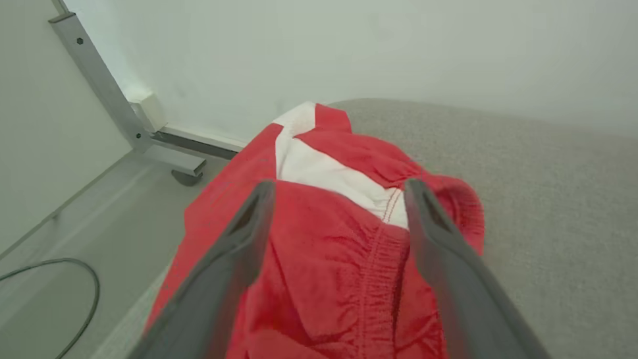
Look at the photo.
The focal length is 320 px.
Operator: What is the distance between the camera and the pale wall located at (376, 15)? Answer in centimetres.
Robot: Approximately 43.1cm.
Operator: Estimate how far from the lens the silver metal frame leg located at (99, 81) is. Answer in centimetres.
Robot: Approximately 63.8cm.
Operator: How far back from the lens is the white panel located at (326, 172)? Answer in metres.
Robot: Approximately 0.208m.
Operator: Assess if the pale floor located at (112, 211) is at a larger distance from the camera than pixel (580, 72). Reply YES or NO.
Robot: YES.
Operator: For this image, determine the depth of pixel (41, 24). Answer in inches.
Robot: Approximately 21.5in.
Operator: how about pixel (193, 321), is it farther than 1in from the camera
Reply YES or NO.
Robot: YES.
